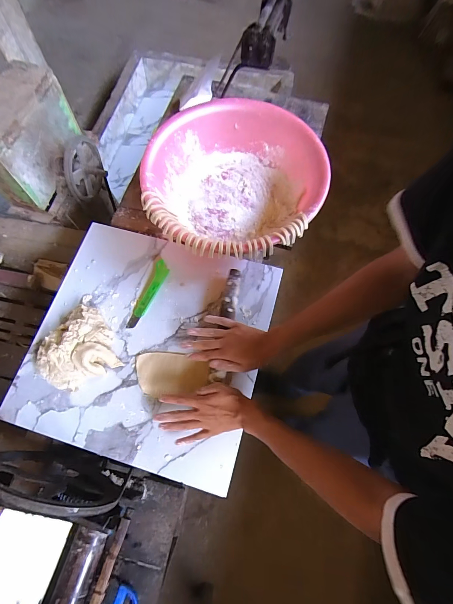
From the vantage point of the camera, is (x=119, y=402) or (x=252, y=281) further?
(x=252, y=281)

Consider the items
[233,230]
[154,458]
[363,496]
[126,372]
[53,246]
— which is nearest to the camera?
[363,496]

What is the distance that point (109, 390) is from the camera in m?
0.571

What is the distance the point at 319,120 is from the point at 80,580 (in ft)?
4.077

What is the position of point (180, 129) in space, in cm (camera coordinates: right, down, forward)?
(-11.7, -42.2, 72.6)

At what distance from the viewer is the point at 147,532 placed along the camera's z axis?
654 millimetres

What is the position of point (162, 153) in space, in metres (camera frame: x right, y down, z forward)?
(-0.158, -0.355, 0.703)

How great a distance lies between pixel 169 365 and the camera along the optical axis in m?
0.587

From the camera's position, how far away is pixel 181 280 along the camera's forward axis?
668 millimetres

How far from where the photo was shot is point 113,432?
0.541 meters

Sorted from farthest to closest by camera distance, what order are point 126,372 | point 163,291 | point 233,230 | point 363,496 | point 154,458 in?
point 233,230, point 163,291, point 126,372, point 154,458, point 363,496

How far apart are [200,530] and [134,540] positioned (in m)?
0.701

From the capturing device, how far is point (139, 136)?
6.640ft

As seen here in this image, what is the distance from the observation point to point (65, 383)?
0.556m

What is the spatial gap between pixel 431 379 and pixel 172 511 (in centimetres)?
67.6

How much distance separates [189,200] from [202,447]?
1.952ft

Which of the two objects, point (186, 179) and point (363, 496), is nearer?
point (363, 496)

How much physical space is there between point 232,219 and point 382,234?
131.4cm

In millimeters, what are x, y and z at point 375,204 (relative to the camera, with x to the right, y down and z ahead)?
(841, -545, 1706)

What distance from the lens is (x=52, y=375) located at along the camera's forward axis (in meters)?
0.550

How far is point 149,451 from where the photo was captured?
53.0 centimetres

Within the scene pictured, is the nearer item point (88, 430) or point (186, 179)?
point (88, 430)

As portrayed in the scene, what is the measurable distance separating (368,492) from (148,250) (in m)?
0.623
